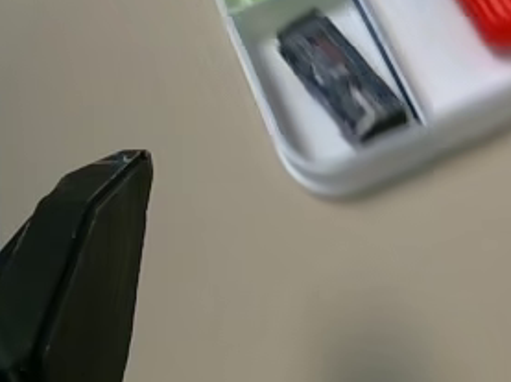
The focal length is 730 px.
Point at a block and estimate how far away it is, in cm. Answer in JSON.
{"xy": [345, 76], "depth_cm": 19.9}
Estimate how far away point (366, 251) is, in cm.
18.6
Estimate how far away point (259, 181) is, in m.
0.20
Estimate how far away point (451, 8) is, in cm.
21.2
